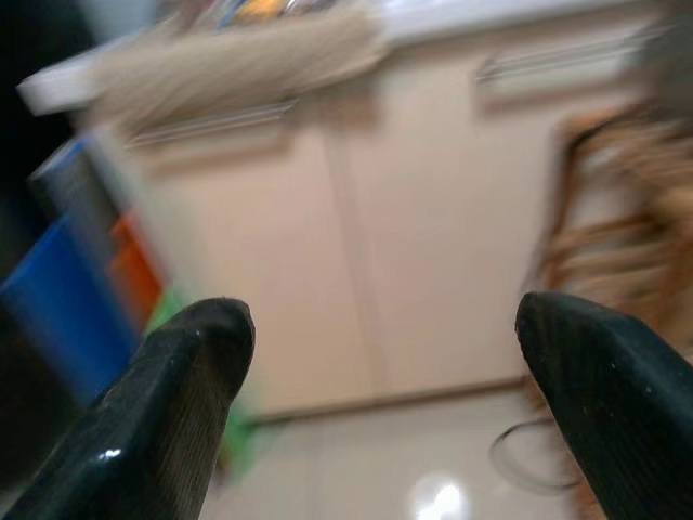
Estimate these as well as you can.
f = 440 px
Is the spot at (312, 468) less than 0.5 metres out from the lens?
no
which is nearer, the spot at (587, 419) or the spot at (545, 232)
spot at (587, 419)
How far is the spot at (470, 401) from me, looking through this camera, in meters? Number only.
0.947
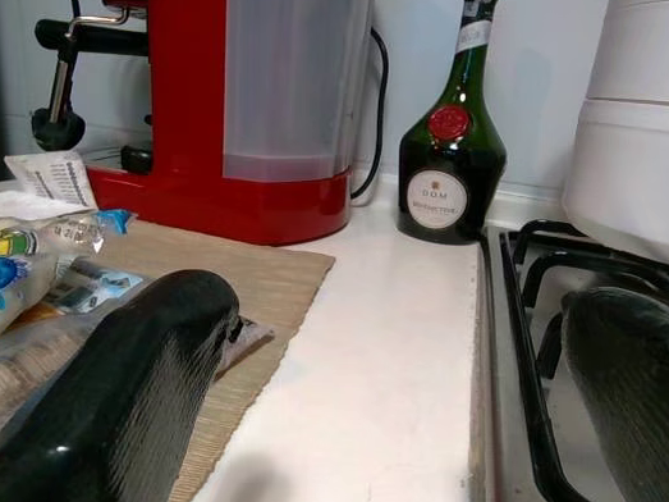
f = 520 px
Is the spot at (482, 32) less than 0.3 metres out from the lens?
no
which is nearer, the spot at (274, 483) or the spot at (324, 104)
spot at (274, 483)
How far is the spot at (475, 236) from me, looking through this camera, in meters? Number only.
0.476
